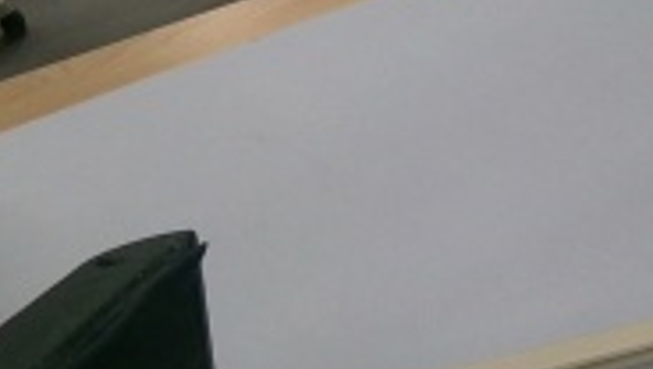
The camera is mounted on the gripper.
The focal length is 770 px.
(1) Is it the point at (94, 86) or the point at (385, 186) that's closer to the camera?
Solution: Looking at the point at (94, 86) and the point at (385, 186), what sits nearer the lens is the point at (385, 186).
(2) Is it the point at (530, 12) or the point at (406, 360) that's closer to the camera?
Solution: Looking at the point at (530, 12) and the point at (406, 360), what sits nearer the lens is the point at (406, 360).
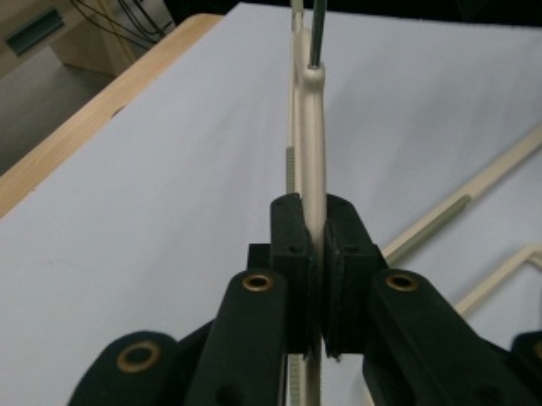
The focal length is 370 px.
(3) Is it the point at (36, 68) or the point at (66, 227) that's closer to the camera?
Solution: Looking at the point at (36, 68) and the point at (66, 227), what sits nearer the lens is the point at (66, 227).
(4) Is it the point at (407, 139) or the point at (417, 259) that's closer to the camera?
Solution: Looking at the point at (407, 139) and the point at (417, 259), what sits nearer the lens is the point at (417, 259).
